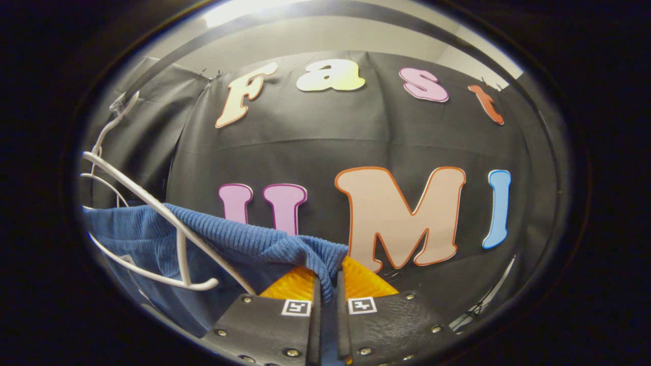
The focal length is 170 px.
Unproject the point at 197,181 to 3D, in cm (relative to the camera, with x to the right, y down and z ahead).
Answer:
(-46.0, -2.2, 43.7)

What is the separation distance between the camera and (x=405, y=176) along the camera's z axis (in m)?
0.36

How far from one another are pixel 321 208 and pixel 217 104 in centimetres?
69.4

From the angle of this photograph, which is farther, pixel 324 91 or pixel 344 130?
pixel 324 91

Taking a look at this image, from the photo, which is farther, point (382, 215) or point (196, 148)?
point (196, 148)

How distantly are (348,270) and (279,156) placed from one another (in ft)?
1.20

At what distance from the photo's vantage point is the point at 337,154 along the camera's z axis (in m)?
0.38

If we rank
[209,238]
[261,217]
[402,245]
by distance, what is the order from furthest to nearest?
[261,217] → [402,245] → [209,238]

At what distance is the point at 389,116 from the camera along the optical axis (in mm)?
406

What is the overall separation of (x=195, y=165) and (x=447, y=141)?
0.86 meters

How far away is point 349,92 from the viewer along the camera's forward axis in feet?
1.44

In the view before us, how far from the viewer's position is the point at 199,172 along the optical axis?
0.44m

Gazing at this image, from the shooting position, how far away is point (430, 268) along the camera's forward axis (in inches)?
12.87

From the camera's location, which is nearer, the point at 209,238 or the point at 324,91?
the point at 209,238

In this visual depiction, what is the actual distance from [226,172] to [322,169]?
0.30 meters

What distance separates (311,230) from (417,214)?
0.26 meters

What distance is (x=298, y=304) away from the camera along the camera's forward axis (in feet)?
0.19

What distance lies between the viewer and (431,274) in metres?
0.32

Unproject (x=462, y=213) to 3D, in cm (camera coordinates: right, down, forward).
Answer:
(38.5, 8.5, 34.1)

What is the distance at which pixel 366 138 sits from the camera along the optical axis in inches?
15.18

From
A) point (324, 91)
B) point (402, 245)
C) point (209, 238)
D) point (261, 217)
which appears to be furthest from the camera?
point (324, 91)

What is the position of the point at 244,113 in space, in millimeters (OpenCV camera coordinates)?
(-291, -293, 464)

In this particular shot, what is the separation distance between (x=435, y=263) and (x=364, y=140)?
42.9 centimetres
